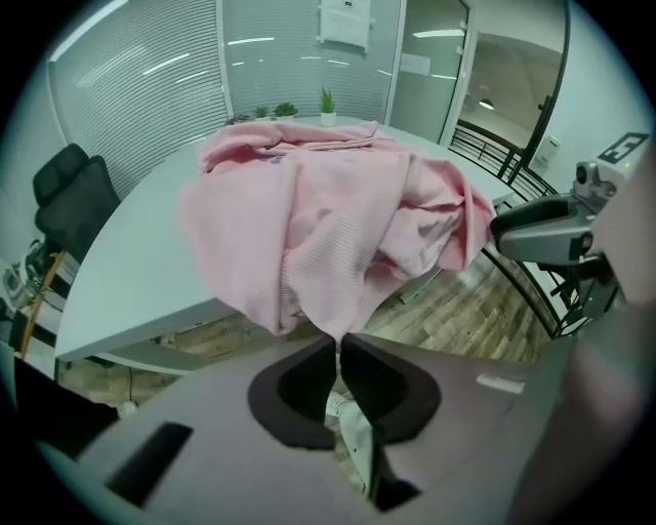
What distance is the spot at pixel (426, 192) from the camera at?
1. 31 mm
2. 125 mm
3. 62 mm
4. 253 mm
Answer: 2
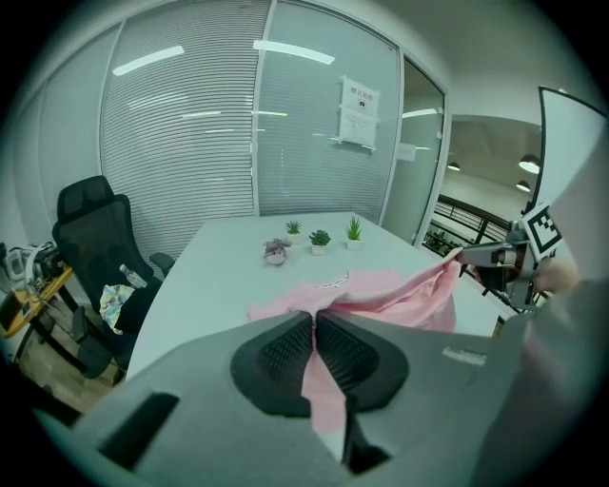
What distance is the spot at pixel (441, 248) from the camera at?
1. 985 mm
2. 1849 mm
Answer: 2
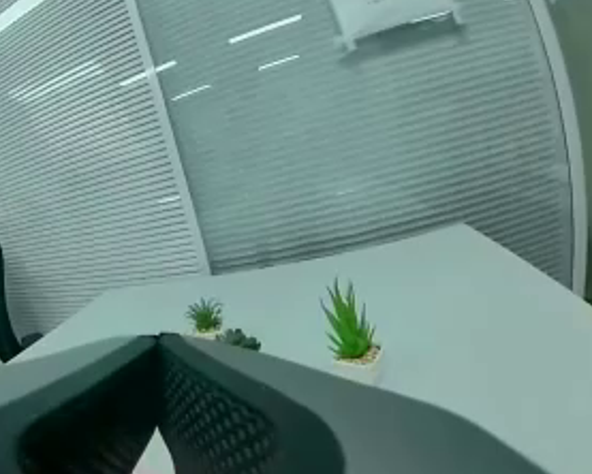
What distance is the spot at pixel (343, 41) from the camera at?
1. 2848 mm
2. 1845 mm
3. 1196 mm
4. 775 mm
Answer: 4
